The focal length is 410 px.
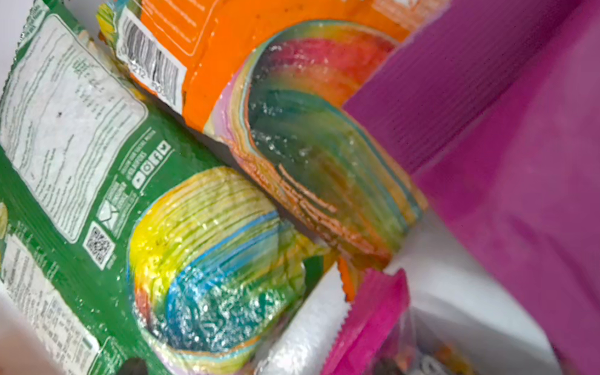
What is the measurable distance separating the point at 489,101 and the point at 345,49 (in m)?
0.04

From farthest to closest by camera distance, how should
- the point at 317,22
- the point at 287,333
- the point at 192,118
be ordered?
1. the point at 287,333
2. the point at 192,118
3. the point at 317,22

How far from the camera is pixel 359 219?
113 mm

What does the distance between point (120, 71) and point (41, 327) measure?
4.21 inches

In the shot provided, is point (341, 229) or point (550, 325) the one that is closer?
point (550, 325)

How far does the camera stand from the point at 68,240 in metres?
0.14

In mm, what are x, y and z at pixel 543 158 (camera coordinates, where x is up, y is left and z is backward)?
(4, -35, -63)

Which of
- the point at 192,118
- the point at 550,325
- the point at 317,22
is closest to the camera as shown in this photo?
the point at 550,325

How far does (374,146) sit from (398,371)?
0.155 feet

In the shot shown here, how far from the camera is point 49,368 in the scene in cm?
20.1

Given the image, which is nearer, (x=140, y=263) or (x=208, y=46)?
(x=208, y=46)

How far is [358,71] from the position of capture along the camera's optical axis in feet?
0.33

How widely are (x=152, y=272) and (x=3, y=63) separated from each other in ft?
0.44

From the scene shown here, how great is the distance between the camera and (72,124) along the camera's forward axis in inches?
5.20

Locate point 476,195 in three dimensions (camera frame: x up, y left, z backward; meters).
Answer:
(-0.001, -0.027, -0.067)

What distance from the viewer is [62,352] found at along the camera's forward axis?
162 mm

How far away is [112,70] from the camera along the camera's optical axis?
13.4 cm

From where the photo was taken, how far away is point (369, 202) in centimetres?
11.1

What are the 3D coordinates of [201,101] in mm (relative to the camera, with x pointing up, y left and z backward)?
(24, 29, -115)

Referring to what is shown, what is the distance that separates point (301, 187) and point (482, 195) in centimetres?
5.4

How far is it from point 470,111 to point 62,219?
0.14 metres

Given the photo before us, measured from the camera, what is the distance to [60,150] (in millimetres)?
136

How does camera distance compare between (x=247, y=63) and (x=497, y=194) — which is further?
(x=247, y=63)
